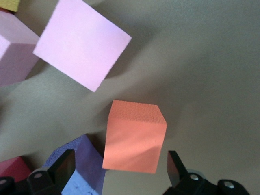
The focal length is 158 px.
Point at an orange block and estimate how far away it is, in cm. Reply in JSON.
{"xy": [134, 138], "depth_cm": 16.0}
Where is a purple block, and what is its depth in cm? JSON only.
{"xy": [81, 166], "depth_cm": 18.4}
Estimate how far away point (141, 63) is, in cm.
19.6
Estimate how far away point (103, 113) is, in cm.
21.6
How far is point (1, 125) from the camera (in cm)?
22.1
